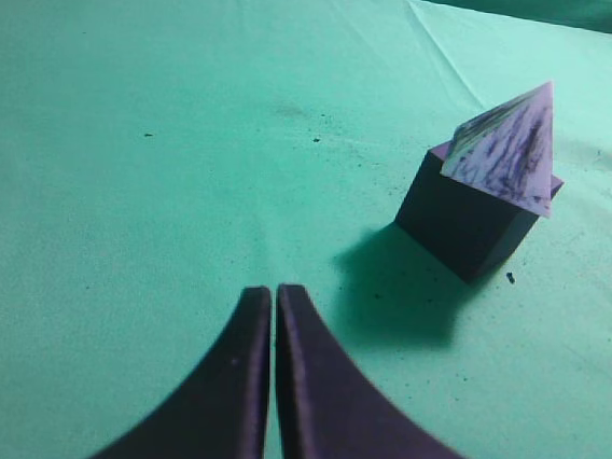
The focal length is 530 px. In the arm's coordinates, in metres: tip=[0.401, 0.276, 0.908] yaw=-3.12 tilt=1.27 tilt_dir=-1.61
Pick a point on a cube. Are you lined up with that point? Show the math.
Cube: at (461, 221)
Going straight down, the gripper lands: below the picture
Error right in the picture ≈ 0.129 m
Error up in the picture ≈ 0.155 m
Picture right, in the arm's axes = (cos(yaw), sin(yaw)) = (cos(-3.12), sin(-3.12)) = (-1.000, -0.022)
Picture up, in the arm's axes = (-sin(yaw), cos(yaw)) = (0.022, -1.000)
Move = error right · picture right + error up · picture up = 0.129 · (-1.000, -0.022) + 0.155 · (0.022, -1.000) = (-0.126, -0.158) m
New position = tip + move = (0.401, 0.276) + (-0.126, -0.158) = (0.275, 0.118) m
Distance to move = √((-0.126)² + (-0.158)²) = 0.202 m
Lined up (within 0.02 m)? 0.202 ≥ 0.02, so no
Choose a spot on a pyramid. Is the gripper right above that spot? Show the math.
Pyramid: at (510, 152)
Going straight down, the gripper lands: below the picture
Error right in the picture ≈ 0.135 m
Error up in the picture ≈ 0.159 m
Picture right, in the arm's axes = (cos(yaw), sin(yaw)) = (cos(-3.12), sin(-3.12)) = (-1.000, -0.022)
Picture up, in the arm's axes = (-sin(yaw), cos(yaw)) = (0.022, -1.000)
Move = error right · picture right + error up · picture up = 0.135 · (-1.000, -0.022) + 0.159 · (0.022, -1.000) = (-0.132, -0.162) m
New position = tip + move = (0.401, 0.276) + (-0.132, -0.162) = (0.269, 0.114) m
Distance to move = √((-0.132)² + (-0.162)²) = 0.209 m
Lined up (within 0.02 m)? 0.209 ≥ 0.02, so no
